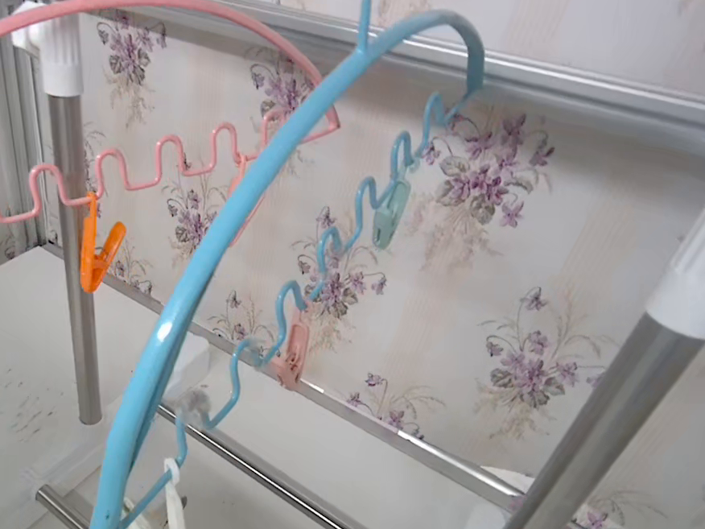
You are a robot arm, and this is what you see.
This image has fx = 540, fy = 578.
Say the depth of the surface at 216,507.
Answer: 52.4 cm.
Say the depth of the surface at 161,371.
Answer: 19.9 cm.
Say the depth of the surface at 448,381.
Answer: 70.8 cm.
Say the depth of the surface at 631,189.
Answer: 58.1 cm.
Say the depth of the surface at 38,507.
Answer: 45.8 cm.
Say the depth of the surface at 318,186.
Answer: 68.4 cm.
